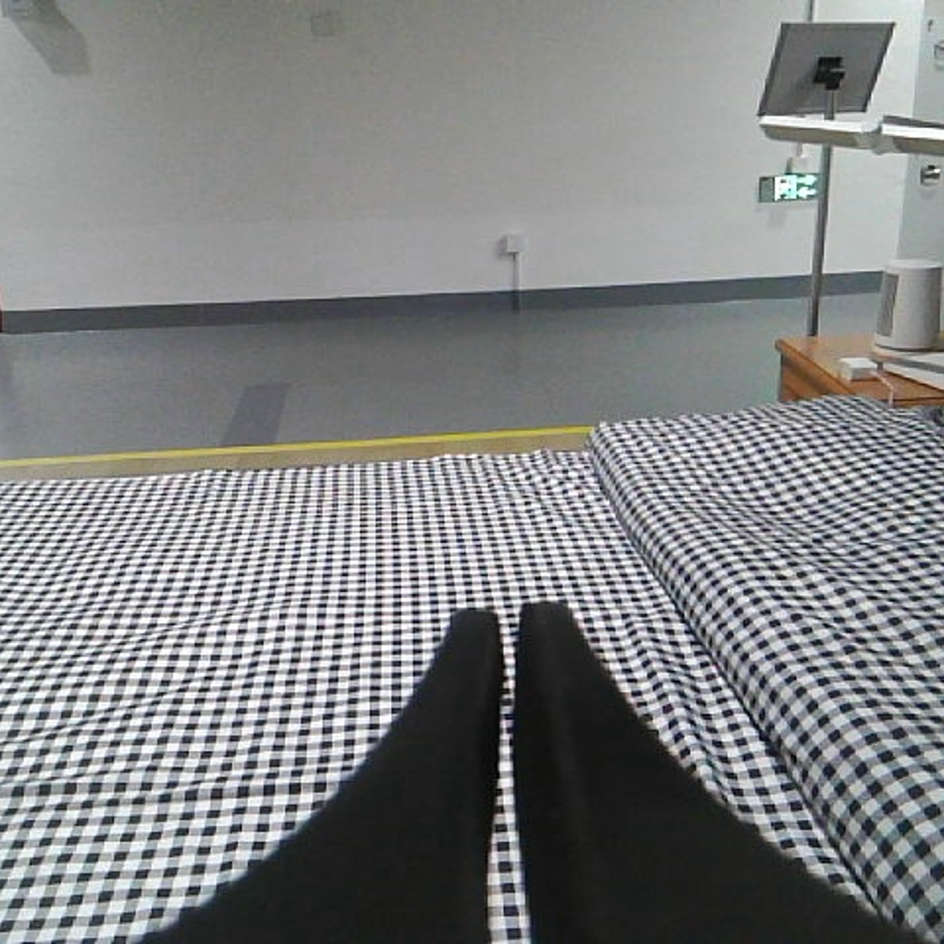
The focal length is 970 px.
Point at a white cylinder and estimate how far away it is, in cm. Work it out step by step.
Position in the image: (909, 323)
Edge pixels: (904, 348), (915, 260)
Apparent size = √((915 − 904)² + (348 − 260)²) = 89 px
Actual size ≈ 17.6 cm
Depth = focal length × actual size / apparent size = 970 × 17.6 / 89 = 191.8 cm
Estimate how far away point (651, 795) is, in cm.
7.7
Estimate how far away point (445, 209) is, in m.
4.566
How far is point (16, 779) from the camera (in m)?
0.825
